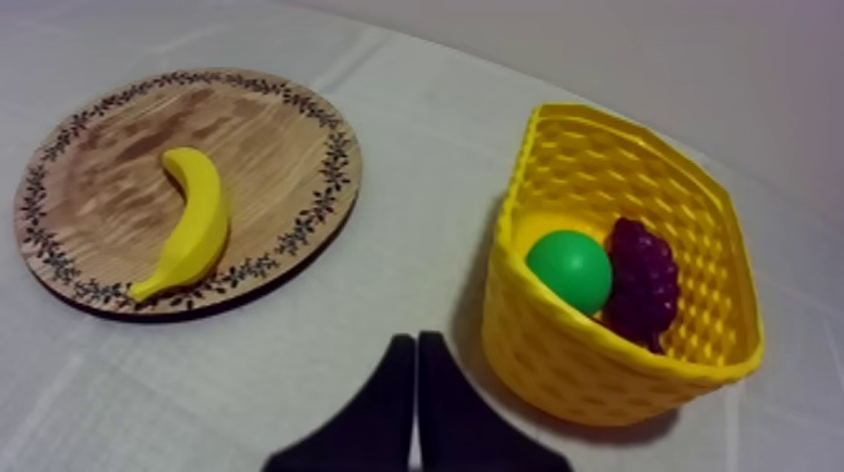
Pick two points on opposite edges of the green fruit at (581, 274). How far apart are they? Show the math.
Real size ≈ 5.8 cm
Edge pixels: (544, 236), (605, 298)
Apparent size = sqrt((605 - 544)^2 + (298 - 236)^2) = 87 px
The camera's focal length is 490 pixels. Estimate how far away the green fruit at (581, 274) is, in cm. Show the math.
Distance = focal length * real size / apparent size = 490 * 5.8 / 87 = 32.7 cm
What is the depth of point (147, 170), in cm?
34.9
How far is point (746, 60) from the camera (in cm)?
49.9
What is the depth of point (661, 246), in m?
0.342
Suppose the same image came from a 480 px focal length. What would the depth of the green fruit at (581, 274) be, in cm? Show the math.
Distance = focal length * real size / apparent size = 480 * 5.8 / 87 = 32.0 cm
